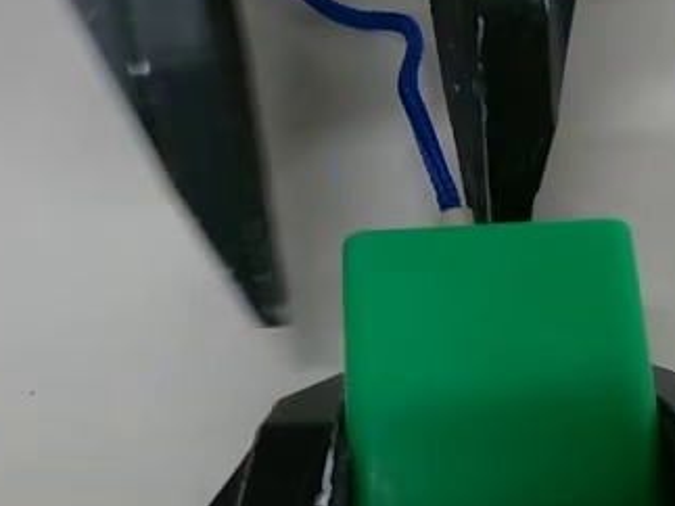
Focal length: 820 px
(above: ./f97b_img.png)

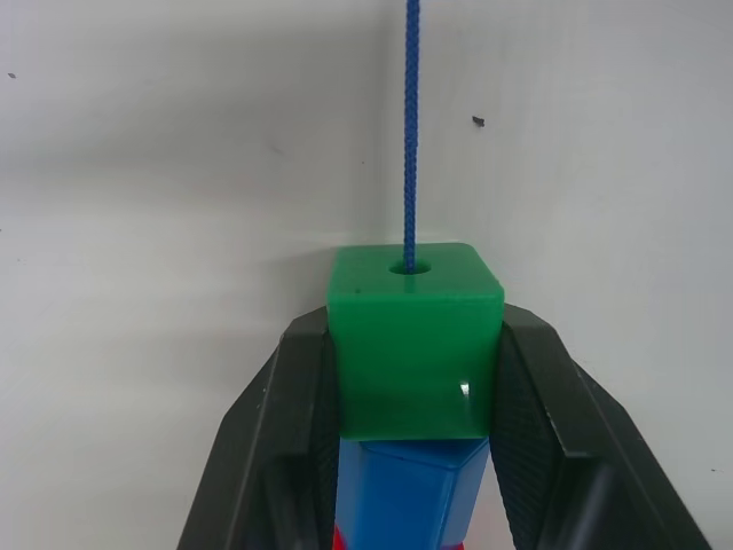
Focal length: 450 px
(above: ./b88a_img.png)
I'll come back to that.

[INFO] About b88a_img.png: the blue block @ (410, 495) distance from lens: 8.9 centimetres
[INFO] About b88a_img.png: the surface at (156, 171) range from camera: 9.6 centimetres
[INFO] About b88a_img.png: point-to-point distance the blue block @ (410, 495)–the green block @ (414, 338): 3.6 centimetres
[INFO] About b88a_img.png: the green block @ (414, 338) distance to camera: 7.6 centimetres
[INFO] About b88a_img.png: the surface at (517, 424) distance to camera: 6.8 centimetres
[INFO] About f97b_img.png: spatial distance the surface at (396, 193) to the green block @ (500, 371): 3.9 centimetres
